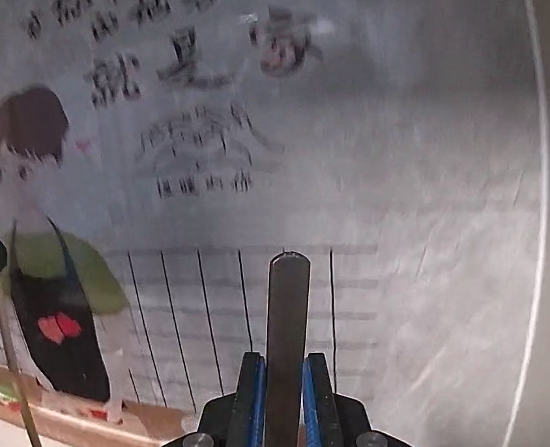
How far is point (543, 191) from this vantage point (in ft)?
0.895

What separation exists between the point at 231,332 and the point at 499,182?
28.0 cm

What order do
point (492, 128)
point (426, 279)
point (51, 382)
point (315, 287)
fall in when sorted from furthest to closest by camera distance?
point (51, 382) → point (315, 287) → point (426, 279) → point (492, 128)

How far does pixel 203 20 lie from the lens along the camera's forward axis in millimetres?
317

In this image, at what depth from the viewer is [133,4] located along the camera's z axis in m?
0.330

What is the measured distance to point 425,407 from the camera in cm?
34.3

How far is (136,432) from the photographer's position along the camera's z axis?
0.460 metres

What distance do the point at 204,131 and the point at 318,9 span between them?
14.2cm

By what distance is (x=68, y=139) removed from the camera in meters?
0.383

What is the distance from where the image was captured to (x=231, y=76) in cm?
32.3

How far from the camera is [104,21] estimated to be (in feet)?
1.119

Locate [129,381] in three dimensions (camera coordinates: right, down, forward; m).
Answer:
(-0.179, 0.188, 0.438)

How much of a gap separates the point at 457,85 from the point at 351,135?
9.5 cm

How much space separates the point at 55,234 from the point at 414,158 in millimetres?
386

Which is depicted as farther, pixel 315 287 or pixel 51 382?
pixel 51 382

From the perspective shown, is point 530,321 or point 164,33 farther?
point 164,33

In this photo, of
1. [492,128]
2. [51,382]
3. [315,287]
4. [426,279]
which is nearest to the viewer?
[492,128]

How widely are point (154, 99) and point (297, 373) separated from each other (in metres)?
0.304

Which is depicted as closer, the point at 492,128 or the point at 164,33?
the point at 492,128

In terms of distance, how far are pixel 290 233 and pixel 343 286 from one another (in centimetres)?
6.4

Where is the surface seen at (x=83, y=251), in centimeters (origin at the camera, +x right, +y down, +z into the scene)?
(-21.2, 2.7, 40.9)

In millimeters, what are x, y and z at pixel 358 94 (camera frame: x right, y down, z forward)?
(64, -103, 300)

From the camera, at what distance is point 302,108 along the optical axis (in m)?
0.315
